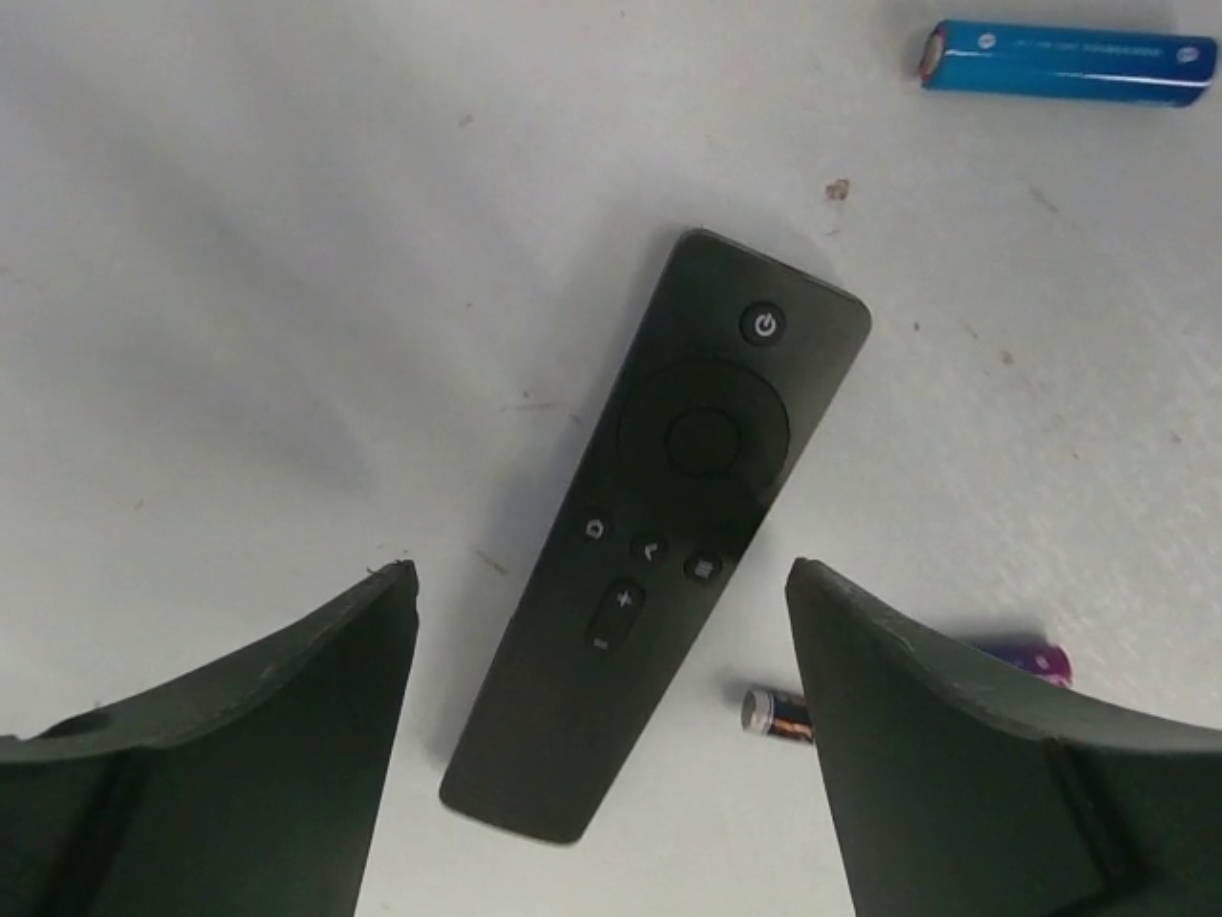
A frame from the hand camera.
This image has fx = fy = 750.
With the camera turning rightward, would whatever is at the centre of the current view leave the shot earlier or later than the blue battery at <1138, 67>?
Earlier

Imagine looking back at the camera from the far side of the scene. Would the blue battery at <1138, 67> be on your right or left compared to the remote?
Left

